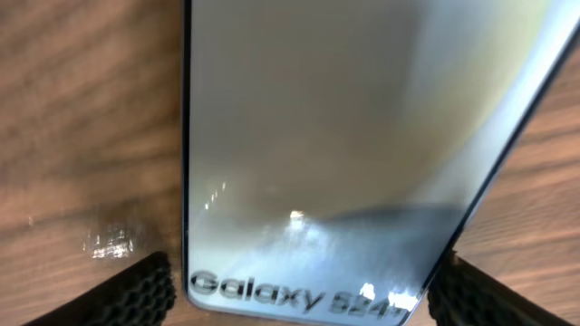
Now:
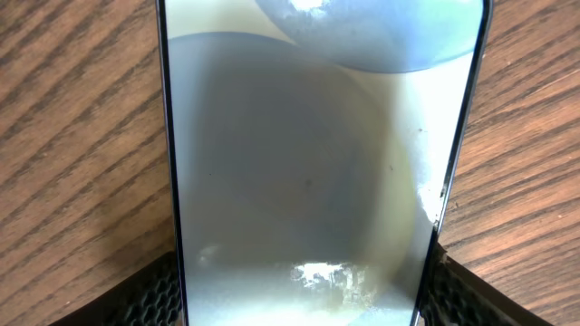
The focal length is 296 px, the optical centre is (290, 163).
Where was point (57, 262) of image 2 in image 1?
[20, 83]
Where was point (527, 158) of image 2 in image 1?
out of view
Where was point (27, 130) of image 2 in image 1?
out of view
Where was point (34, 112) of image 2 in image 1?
out of view
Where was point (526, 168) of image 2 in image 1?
out of view
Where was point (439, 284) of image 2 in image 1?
on the gripper
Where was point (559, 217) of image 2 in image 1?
out of view
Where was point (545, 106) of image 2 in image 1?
out of view
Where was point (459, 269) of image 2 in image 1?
on the gripper
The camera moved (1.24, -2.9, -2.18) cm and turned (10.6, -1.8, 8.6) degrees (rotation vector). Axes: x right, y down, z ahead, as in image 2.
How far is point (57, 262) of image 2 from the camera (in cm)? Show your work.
In image 1: (20, 83)
Lens distortion: small
Corrected for the turn = (20, 83) rotated by (-10.6, 1.8, -8.6) degrees = (37, 179)
Parallax in y = 179 - 262 = -83 px
Pixels from centre = 179 - 163 = 16 px
Depth = (focal length * move down - pixels from centre * move ahead) / parallax = (296 * (-2.9) - 16 * (-2.18)) / (-83) = (-858.4 - (-34.88)) / (-83) = -823.52 / (-83) = 9.9 cm
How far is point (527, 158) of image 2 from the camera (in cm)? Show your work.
In image 1: out of view, so can't triangulate
Depth by eye: about 8.6 cm
